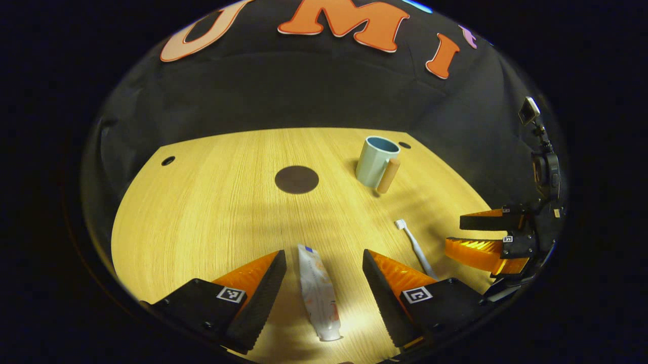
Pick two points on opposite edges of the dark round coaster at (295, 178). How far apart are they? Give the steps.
Real size ≈ 9.1 cm
Edges: (275, 179), (318, 179)
Size in the image = 318 − 275 = 43 px
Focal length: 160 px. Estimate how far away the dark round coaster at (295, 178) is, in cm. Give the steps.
Distance from the camera = focal length × real size / size in the image = 160 × 9.1 / 43 = 33.9 cm
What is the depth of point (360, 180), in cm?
34.8
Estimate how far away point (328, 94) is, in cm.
42.8
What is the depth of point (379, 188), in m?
0.299
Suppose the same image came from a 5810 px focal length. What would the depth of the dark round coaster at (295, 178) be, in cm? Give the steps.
Distance from the camera = focal length × real size / size in the image = 5810 × 9.1 / 43 = 1229.6 cm
